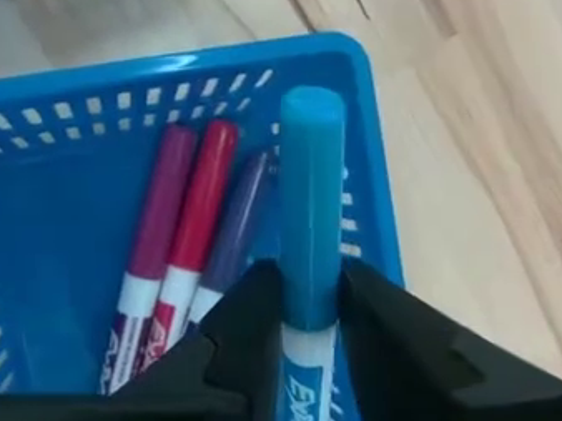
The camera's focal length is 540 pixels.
fingertips—the blue-capped white marker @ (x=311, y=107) distance, in centimetres? No need to be exact. Number only.
=> 4
